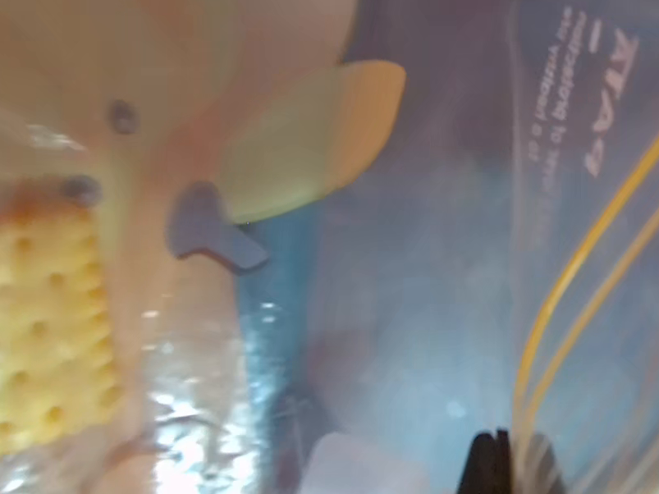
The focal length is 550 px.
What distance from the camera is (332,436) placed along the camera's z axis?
17.2 cm

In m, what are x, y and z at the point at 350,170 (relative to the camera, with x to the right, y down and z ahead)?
(0.006, -0.020, 0.158)

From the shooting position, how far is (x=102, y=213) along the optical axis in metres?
0.143

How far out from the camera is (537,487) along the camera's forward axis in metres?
0.080

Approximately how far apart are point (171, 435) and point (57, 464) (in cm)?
2.1

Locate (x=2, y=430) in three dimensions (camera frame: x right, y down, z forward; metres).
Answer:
(-0.063, 0.033, 0.151)

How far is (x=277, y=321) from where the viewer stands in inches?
6.36

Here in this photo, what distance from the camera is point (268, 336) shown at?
0.530ft

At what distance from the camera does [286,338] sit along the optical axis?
163 mm

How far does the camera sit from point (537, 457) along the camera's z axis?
0.282 ft

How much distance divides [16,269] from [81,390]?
0.029m

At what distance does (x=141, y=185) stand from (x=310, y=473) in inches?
3.37

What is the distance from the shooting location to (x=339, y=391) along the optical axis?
0.556 ft

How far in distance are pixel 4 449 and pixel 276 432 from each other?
54 mm

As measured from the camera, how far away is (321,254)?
16.1 cm

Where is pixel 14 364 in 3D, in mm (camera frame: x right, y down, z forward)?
(-60, 21, 148)
